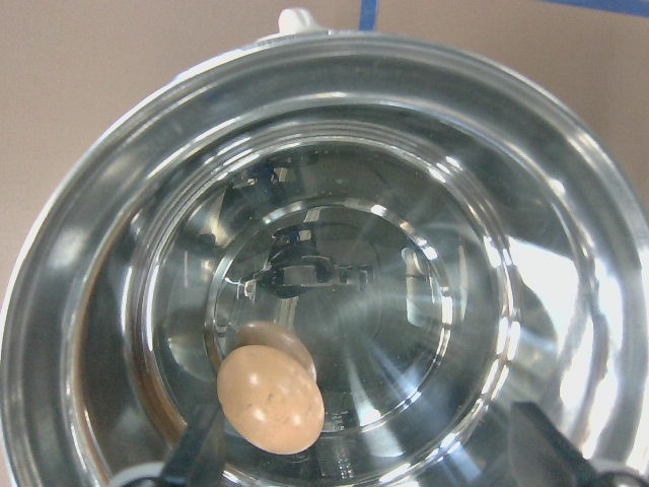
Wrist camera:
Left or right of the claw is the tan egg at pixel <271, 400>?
Left
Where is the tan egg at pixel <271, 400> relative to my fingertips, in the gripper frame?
Left by 4.1 cm / down by 2.9 cm / forward by 7.4 cm
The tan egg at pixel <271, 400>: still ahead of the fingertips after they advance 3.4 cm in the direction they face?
Yes
